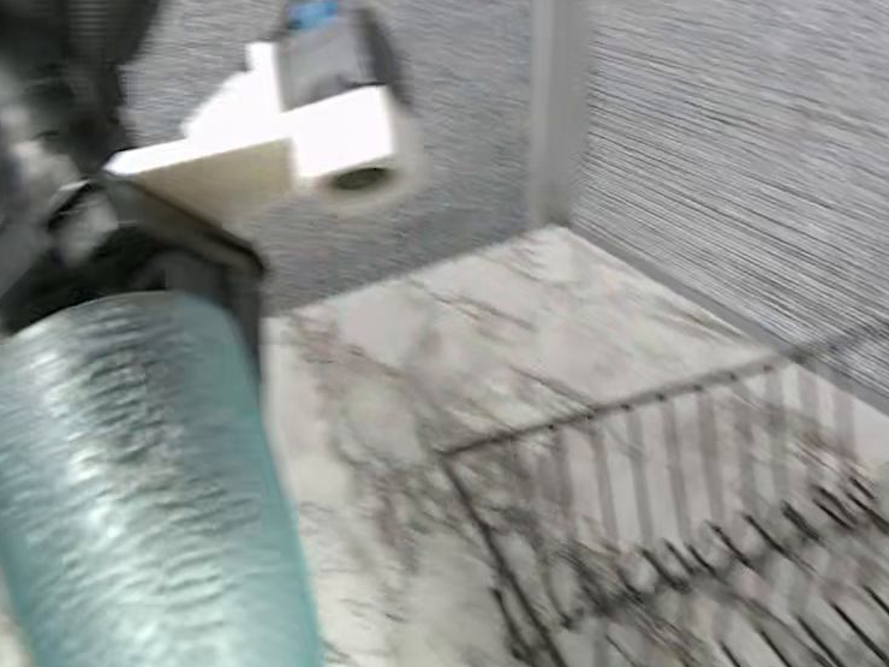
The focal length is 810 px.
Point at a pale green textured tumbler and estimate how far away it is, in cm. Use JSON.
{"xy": [131, 507], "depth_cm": 17.4}
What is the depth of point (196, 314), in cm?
20.4
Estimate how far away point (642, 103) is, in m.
0.873
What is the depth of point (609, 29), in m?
0.886
